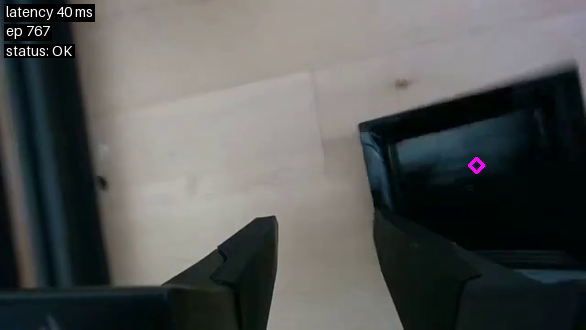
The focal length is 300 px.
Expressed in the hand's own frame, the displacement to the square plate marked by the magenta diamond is 2 inches to the right, 1 inch up and 0 inches forward.
